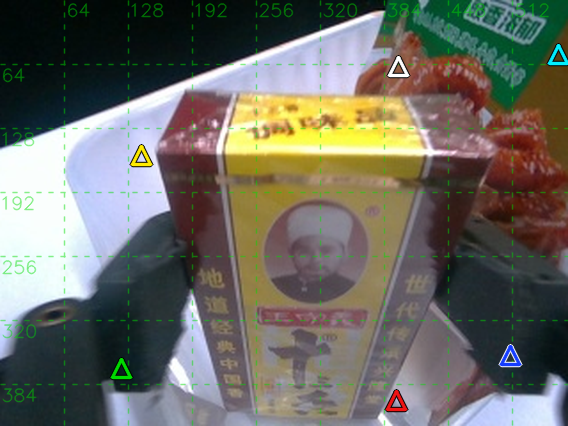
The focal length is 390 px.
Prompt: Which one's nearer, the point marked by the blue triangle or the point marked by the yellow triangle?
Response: the point marked by the blue triangle

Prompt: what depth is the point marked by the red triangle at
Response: roughly 158 mm

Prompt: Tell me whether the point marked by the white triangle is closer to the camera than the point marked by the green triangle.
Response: no

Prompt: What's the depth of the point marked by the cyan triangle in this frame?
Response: roughly 97 mm

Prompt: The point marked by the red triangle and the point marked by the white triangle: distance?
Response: roughly 138 mm

